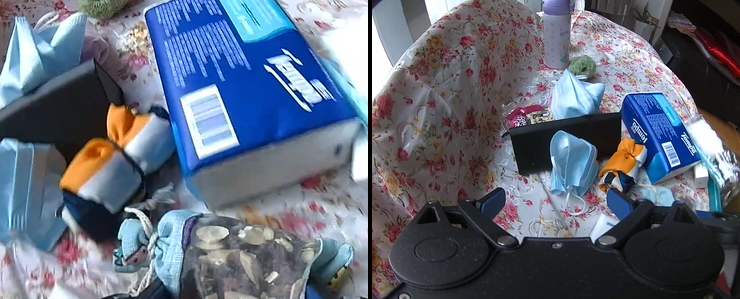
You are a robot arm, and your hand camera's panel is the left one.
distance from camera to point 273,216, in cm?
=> 19
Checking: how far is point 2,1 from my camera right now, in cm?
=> 37
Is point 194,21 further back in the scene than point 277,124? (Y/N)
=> Y.
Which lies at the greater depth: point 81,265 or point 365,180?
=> point 81,265
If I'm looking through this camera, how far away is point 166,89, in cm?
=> 19
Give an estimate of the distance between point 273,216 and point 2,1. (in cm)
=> 44
